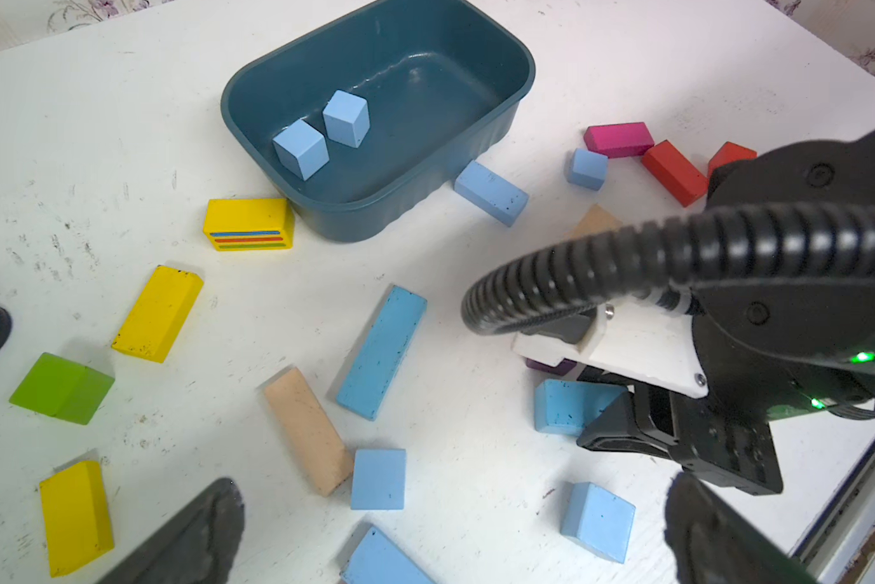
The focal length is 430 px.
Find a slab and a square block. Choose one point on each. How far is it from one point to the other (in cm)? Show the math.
Slab: at (396, 582), depth ~ 23.9 cm
Square block: at (377, 479), depth ~ 24.8 cm
Difference across the image ~ 5.0 cm
Depth difference = 24.8 - 23.9 = 0.9 cm
Total distance = sqrt(difference across the image**2 + depth difference**2) = sqrt(5.0**2 + 0.9**2) = 5.1 cm
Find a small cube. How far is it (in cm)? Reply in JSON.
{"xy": [586, 168], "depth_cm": 39.1}
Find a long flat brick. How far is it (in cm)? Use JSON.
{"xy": [380, 350], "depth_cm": 29.8}
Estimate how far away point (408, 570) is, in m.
0.242
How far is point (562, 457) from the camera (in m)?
0.290
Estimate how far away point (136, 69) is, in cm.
41.8
